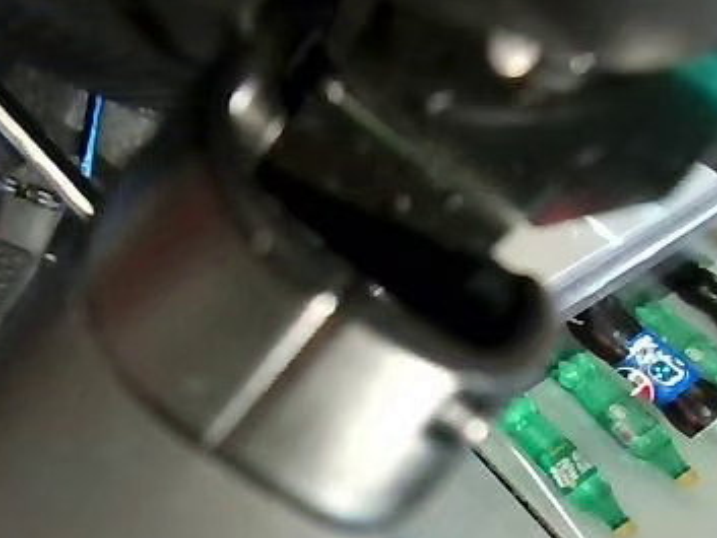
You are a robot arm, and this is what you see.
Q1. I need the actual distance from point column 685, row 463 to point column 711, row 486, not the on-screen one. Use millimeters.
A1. 51 millimeters

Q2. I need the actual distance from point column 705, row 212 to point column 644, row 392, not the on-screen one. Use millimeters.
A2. 261 millimeters

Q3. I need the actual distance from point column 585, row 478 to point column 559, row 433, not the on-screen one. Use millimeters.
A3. 65 millimeters

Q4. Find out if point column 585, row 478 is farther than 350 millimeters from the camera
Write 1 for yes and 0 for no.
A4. 1

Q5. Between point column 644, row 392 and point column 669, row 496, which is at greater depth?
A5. point column 669, row 496

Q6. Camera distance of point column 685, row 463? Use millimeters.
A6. 853 millimeters

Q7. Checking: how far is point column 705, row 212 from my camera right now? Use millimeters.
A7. 820 millimeters

